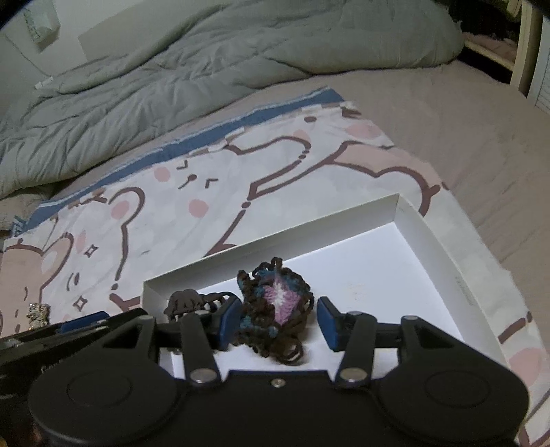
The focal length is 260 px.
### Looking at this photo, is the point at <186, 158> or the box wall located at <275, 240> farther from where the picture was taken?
The point at <186, 158>.

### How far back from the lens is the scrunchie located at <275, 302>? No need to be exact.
~22 cm.

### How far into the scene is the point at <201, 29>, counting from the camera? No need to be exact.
~64 cm.

